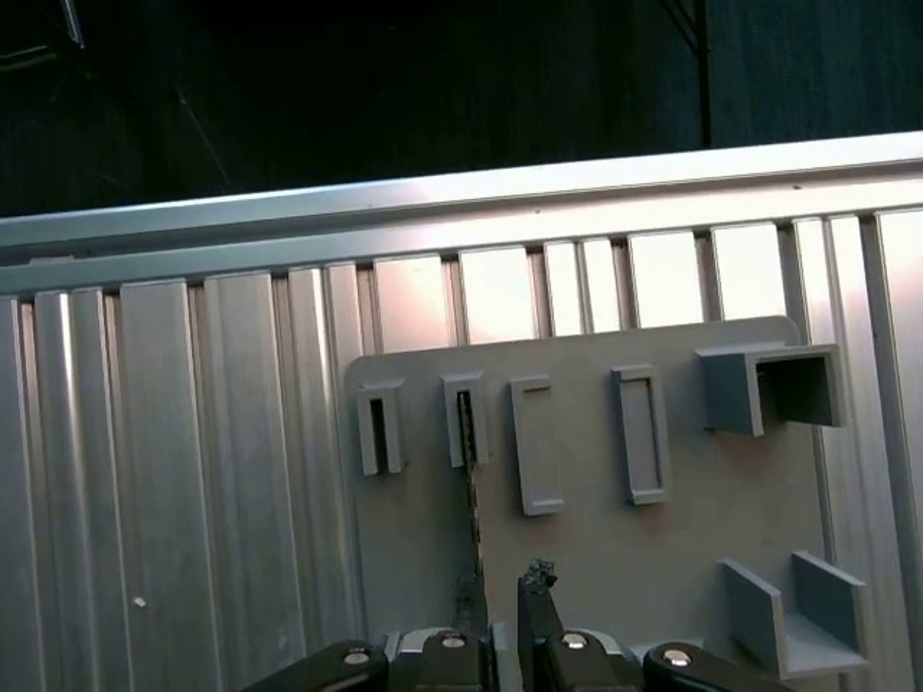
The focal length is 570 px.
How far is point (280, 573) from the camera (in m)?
0.259
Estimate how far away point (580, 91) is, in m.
1.082
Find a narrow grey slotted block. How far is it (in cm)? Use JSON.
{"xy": [639, 389], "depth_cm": 24.9}
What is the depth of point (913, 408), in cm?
26.5
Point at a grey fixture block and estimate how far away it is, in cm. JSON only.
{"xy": [786, 382], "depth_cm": 24.9}
